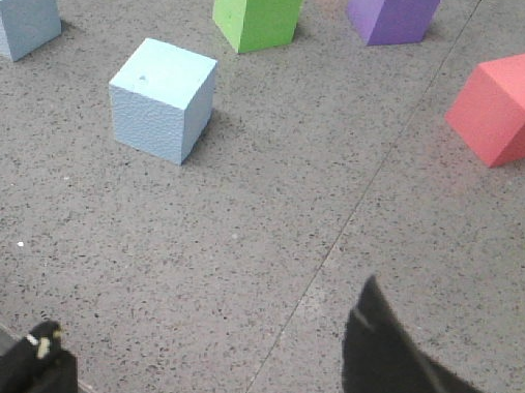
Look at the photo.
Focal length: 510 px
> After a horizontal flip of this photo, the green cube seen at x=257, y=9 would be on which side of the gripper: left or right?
Left.
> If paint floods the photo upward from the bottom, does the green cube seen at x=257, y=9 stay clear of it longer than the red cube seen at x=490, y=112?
Yes.
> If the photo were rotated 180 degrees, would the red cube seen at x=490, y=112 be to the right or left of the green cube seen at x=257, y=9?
Left.
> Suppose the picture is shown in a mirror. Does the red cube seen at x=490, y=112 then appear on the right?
No.
